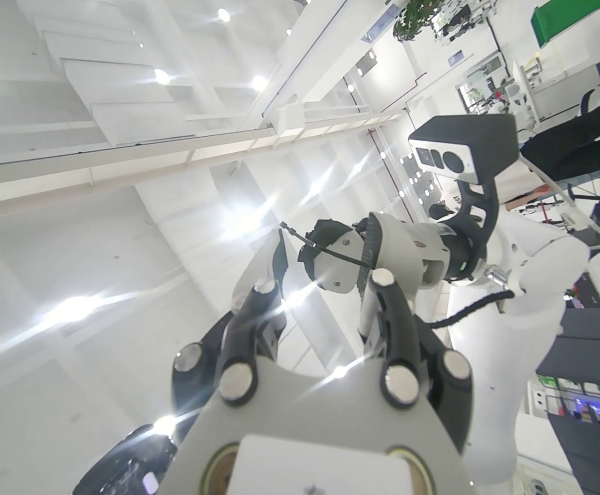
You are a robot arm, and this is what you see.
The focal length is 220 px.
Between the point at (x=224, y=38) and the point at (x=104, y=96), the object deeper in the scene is the point at (x=224, y=38).
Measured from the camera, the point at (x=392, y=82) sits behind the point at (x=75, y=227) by 6 feet.
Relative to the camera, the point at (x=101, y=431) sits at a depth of 13 feet.
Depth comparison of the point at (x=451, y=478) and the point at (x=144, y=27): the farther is the point at (x=144, y=27).
